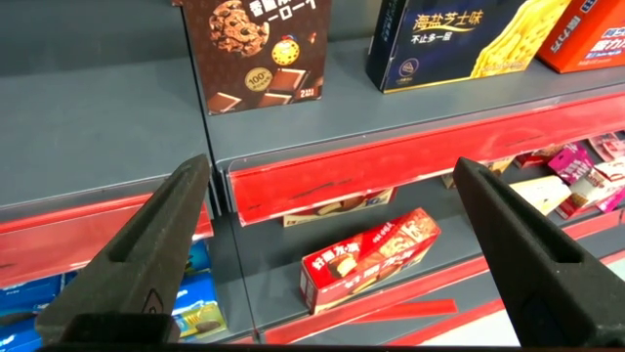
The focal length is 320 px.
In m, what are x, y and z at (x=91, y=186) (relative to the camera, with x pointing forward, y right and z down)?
(0.182, -0.126, 0.006)

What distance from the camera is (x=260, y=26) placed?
182 mm

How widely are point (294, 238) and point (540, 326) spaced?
53.0cm

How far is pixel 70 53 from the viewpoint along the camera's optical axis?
0.255 metres

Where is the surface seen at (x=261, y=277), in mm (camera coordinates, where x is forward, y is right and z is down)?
(547, -85, 173)

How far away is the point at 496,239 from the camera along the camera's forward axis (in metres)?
0.096

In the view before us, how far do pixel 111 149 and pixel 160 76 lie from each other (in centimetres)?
7.4

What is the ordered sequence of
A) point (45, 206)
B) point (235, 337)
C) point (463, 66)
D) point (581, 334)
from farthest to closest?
1. point (235, 337)
2. point (463, 66)
3. point (45, 206)
4. point (581, 334)

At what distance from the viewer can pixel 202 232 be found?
205 mm

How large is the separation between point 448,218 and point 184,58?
563mm

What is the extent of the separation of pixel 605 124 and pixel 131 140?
0.369 meters

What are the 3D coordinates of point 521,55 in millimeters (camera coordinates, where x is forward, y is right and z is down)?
(256, 171, -98)

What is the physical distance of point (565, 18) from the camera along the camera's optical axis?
0.835 feet

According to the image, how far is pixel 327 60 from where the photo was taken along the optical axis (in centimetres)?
26.6

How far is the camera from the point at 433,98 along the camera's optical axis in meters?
0.241

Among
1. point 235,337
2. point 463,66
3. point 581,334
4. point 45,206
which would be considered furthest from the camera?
point 235,337

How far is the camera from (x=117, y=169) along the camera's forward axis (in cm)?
19.0

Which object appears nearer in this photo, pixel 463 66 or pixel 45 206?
pixel 45 206

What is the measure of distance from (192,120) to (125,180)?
0.189ft

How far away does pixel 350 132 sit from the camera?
214 mm

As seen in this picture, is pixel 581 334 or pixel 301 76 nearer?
pixel 581 334

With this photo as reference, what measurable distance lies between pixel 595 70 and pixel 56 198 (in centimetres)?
41.9
